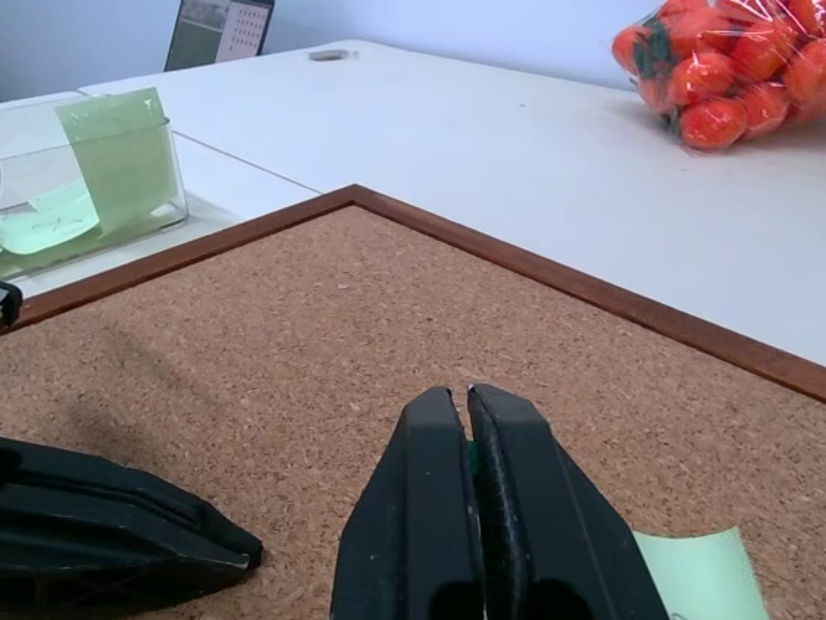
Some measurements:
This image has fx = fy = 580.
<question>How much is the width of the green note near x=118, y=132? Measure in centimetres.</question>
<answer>Around 4.9 cm, I'd say.</answer>
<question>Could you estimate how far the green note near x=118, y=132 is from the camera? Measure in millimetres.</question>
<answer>291 mm or so.</answer>
